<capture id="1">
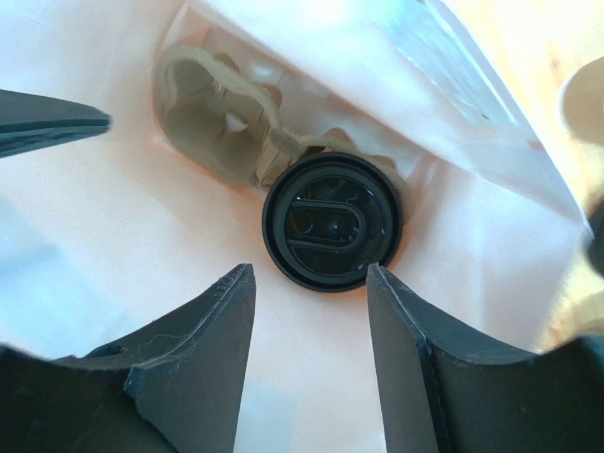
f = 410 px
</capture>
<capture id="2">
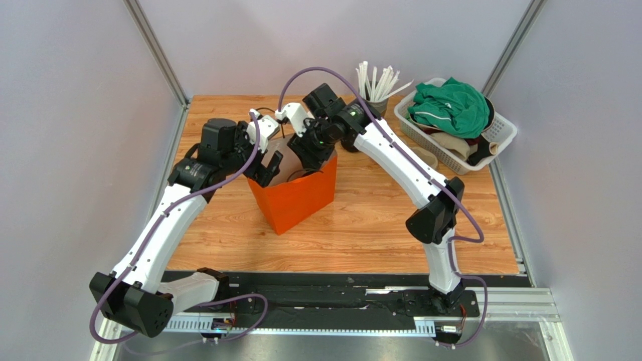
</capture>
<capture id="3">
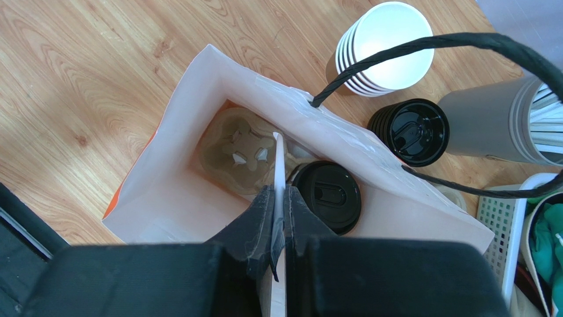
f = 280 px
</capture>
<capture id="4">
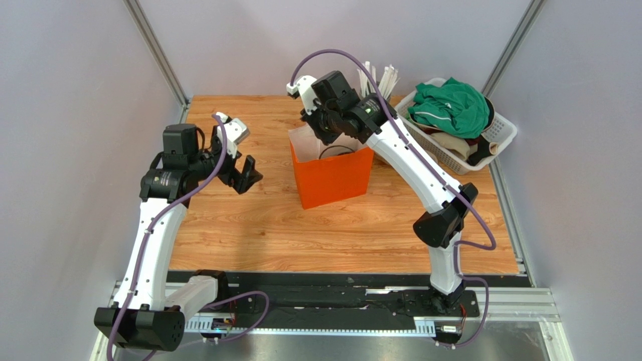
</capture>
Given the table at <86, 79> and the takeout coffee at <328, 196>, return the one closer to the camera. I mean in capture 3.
takeout coffee
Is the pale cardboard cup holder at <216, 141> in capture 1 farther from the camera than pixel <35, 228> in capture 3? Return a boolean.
False
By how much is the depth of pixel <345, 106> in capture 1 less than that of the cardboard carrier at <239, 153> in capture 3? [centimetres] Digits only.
7.4
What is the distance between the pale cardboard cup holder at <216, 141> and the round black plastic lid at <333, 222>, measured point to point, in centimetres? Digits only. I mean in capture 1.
13.6
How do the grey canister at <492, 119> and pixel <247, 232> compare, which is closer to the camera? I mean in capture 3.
pixel <247, 232>
